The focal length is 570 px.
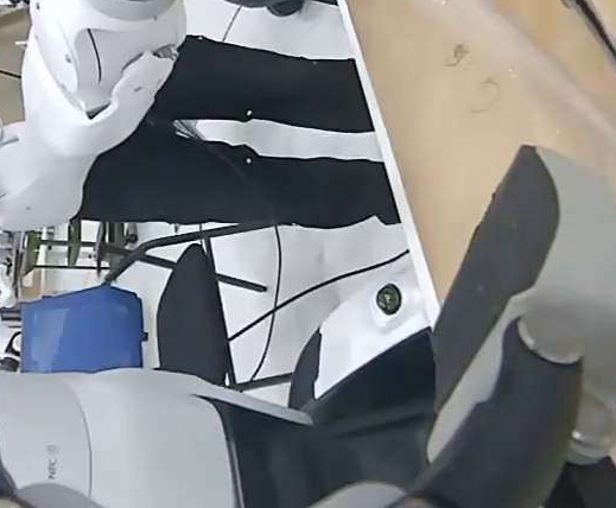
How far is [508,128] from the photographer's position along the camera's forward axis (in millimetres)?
207

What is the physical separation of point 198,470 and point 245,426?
106mm

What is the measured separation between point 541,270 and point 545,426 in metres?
0.02

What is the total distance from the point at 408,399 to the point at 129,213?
496mm

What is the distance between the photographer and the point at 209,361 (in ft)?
4.50

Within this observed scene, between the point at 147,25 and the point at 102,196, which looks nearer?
the point at 147,25

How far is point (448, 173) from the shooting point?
0.790 feet

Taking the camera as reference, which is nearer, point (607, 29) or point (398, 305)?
point (607, 29)

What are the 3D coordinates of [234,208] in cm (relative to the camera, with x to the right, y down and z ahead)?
(-13.2, -6.0, 96.8)

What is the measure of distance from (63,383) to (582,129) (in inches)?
21.44

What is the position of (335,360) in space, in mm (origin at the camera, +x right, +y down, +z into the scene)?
(32, 176, 973)

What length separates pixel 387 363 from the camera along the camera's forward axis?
88.4cm

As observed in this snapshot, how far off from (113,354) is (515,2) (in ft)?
5.07

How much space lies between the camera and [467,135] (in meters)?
0.23

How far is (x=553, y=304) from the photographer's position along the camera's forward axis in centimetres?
8.4

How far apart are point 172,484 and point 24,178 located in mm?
331

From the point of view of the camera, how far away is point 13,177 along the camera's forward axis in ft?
1.83

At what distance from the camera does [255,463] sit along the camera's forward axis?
0.70 metres

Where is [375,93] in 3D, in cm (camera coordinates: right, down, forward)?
(3.3, -7.6, 28.7)

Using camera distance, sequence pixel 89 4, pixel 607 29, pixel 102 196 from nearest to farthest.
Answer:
pixel 607 29, pixel 89 4, pixel 102 196

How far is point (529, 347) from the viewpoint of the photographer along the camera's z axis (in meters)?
0.08

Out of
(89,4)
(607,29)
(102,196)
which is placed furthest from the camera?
(102,196)

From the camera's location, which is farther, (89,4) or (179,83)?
(179,83)
